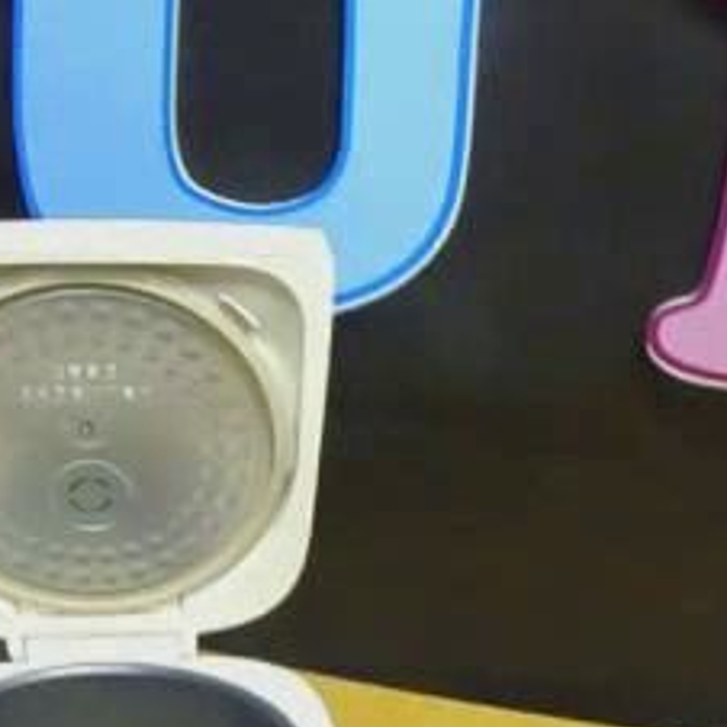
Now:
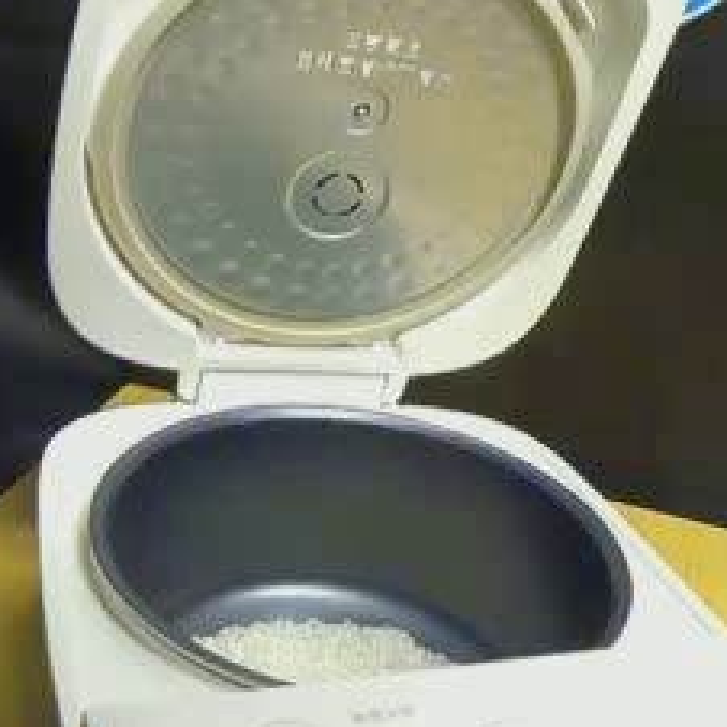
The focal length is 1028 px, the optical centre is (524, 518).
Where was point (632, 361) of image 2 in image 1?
[450, 592]
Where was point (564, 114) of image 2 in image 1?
[258, 402]
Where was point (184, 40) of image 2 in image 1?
out of view
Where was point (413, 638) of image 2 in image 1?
out of view
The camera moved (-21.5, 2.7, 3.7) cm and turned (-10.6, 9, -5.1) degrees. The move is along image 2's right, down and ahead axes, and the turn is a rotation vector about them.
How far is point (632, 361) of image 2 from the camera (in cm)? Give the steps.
Match in image 1: (450, 592)
Lens distortion: too large to triangulate
Depth by eye ~ 64.6 cm
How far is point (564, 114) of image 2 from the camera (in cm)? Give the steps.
Match in image 1: (258, 402)
Lens distortion: too large to triangulate
Depth by eye ~ 41.6 cm
